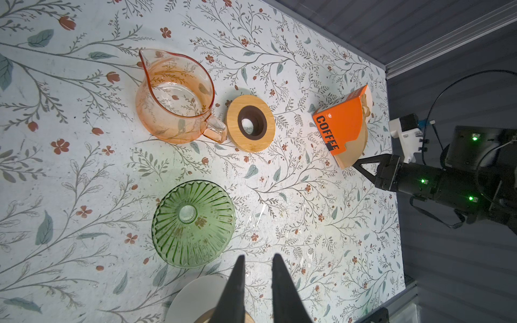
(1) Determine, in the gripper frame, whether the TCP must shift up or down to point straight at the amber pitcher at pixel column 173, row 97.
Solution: up
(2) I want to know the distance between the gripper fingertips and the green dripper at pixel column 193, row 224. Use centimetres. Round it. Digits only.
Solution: 21
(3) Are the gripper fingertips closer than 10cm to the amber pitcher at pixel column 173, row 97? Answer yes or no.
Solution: No
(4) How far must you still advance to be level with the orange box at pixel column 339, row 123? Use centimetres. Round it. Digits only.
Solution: 33
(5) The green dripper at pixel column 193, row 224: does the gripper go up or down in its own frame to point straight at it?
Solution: down
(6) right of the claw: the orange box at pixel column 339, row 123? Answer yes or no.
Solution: Yes
